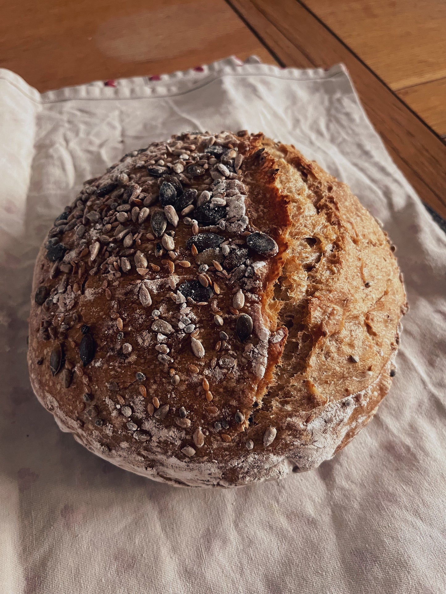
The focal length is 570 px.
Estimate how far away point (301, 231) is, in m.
0.293
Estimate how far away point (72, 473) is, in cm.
32.4
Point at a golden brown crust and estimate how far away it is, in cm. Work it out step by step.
Location: (216, 373)
Endpoints: (31, 340), (403, 290)
Apparent size = √((403 − 31)² + (340 − 290)²) = 375 px
Real size ≈ 18.5 cm
Distance = focal length × real size / apparent size = 570 × 18.5 / 375 = 28.1 cm
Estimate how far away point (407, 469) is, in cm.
32.6
